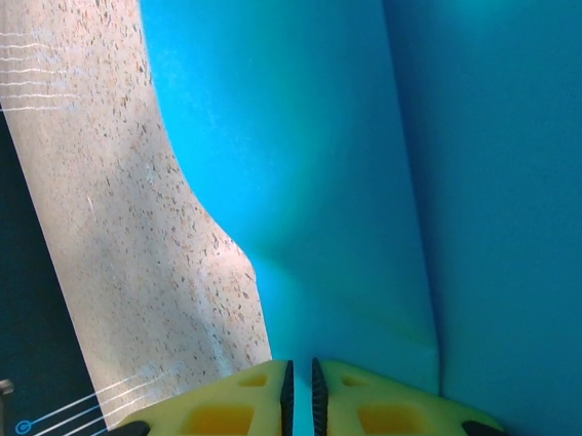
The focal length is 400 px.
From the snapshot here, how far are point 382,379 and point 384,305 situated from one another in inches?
0.65

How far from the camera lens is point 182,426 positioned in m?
0.063

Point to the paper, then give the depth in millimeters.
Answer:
(379,166), 66 millimeters

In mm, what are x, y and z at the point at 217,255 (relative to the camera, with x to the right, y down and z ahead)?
(-24, 12, 129)

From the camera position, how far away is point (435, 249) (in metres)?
0.063

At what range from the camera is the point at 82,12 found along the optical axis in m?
0.175

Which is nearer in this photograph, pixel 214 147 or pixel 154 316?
pixel 214 147

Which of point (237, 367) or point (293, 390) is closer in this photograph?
point (293, 390)

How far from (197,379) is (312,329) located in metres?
0.107

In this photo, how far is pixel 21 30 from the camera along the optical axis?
0.293 metres

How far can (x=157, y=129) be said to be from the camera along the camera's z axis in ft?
0.463

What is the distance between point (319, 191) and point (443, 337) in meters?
0.034

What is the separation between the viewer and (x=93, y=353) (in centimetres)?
43.4

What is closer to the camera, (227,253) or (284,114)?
(284,114)

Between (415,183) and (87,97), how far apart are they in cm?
19.1

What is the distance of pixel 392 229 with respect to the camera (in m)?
0.067

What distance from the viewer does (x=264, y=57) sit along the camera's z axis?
0.080 m

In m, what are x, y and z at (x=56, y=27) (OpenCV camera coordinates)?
(-0.122, -0.099, 0.213)
